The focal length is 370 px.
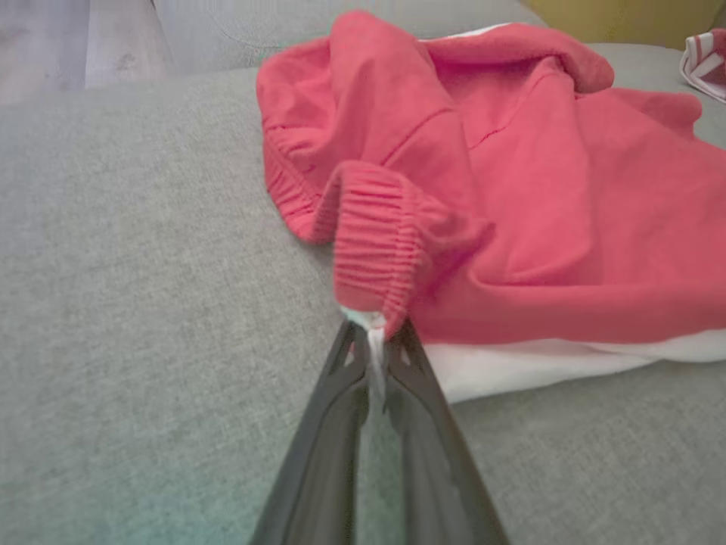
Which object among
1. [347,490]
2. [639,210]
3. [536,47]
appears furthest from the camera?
[536,47]

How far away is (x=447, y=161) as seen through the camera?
0.12 metres

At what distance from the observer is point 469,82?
20.8 cm

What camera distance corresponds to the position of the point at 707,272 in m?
0.14

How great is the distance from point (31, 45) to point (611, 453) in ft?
6.00

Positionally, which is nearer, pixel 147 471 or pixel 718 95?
pixel 147 471

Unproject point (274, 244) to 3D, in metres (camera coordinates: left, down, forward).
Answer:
(0.034, -0.011, 0.143)

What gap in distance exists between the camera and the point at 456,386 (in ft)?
0.34

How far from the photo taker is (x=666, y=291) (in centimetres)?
11.1

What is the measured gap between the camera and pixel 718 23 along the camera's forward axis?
0.65 metres

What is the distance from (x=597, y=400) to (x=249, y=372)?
0.358 feet

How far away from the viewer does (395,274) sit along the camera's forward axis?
88 mm

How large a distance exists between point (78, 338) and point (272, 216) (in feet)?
0.25

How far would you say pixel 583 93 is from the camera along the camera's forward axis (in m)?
0.23

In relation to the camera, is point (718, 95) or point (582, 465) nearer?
point (582, 465)

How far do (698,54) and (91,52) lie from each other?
5.195 ft

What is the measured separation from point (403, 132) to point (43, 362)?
5.20 inches

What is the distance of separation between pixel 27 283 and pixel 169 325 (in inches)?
2.16

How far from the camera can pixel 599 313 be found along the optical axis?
0.354 ft

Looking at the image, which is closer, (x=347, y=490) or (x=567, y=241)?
(x=347, y=490)

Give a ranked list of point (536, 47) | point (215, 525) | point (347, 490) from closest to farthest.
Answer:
point (347, 490) < point (215, 525) < point (536, 47)

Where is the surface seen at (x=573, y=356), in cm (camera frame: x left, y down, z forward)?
(-6.8, 2.7, 11.5)

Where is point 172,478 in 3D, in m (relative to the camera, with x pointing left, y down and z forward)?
(0.048, 0.052, 0.090)
